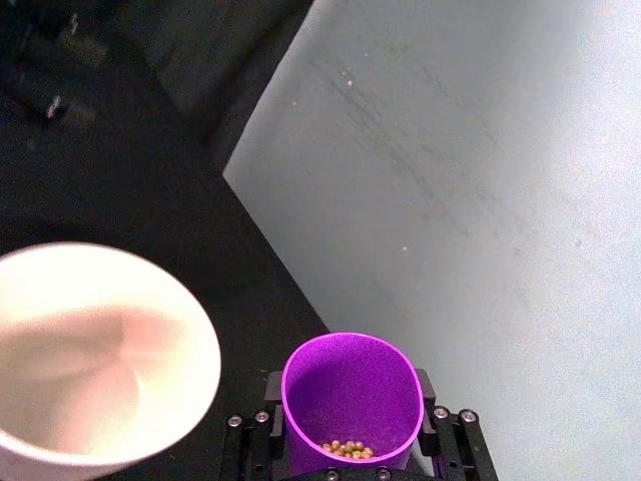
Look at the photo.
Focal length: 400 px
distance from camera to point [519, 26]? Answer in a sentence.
From the viewpoint of this photo, point [519, 26] is 61.0 centimetres away.
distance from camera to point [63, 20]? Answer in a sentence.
From the viewpoint of this photo, point [63, 20] is 31.7 centimetres away.
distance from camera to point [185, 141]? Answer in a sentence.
From the viewpoint of this photo, point [185, 141] is 57.6 centimetres away.
